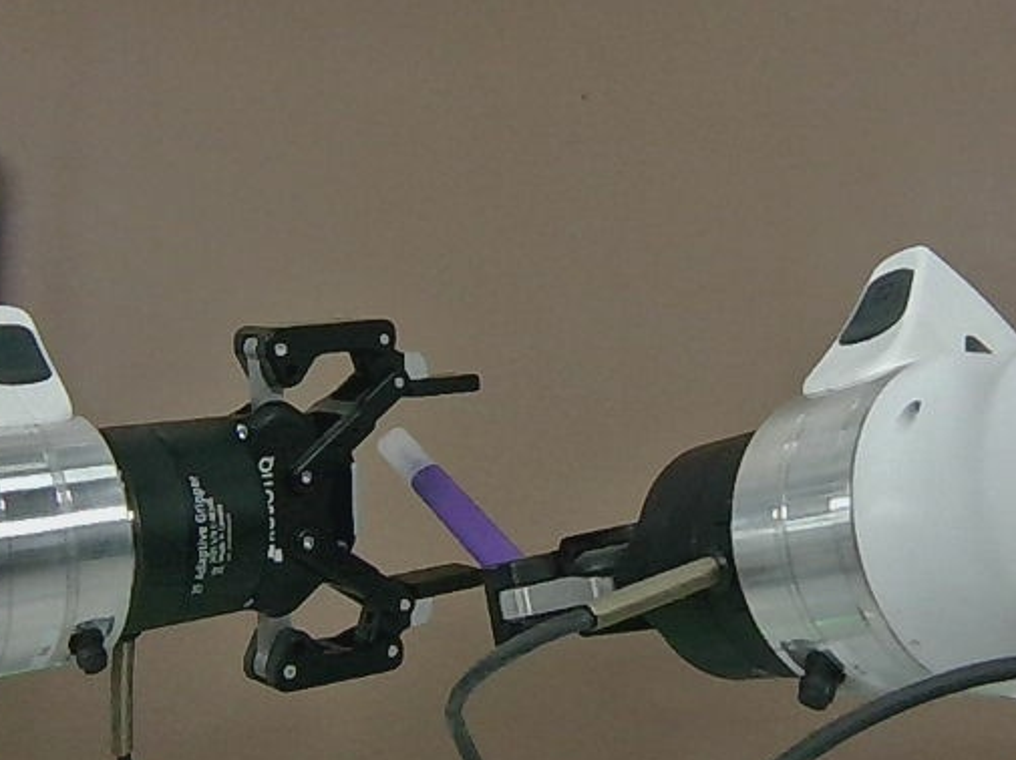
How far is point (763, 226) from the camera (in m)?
0.896
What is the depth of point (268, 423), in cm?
53.3
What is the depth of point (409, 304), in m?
0.887
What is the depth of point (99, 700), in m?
0.846
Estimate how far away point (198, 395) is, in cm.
87.5
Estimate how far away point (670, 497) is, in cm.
41.8
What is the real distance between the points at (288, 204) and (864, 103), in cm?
38.4
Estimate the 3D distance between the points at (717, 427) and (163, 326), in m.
0.361
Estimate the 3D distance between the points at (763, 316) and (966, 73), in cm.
21.8
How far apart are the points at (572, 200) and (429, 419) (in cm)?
17.0
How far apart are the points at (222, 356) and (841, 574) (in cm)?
61.6
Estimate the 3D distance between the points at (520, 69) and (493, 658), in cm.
38.3
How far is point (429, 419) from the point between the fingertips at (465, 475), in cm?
27.3
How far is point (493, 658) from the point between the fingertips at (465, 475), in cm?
28.0
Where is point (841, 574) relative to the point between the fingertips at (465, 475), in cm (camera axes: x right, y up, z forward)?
11.6, -0.1, -26.5
